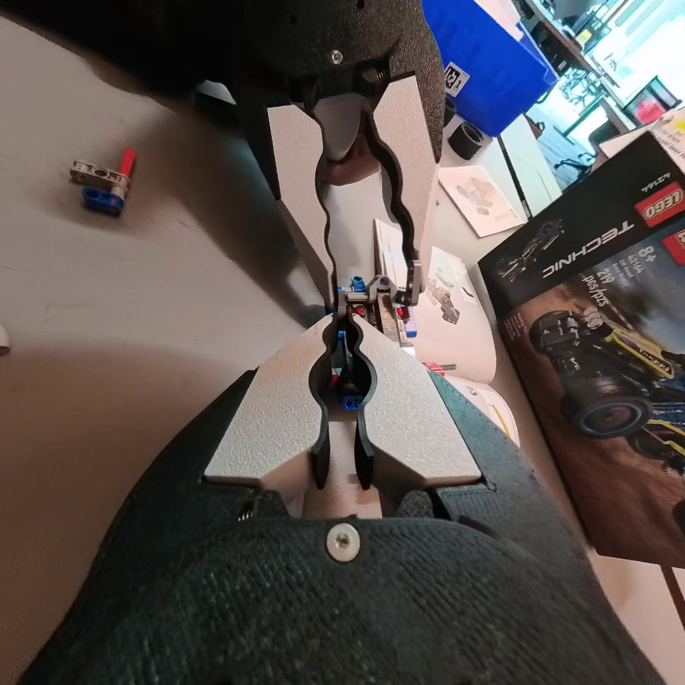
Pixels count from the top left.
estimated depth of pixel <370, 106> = 159 mm
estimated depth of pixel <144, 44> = 183 mm
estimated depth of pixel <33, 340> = 115 mm
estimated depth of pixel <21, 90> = 155 mm
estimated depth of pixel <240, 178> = 202 mm
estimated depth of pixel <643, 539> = 184 mm
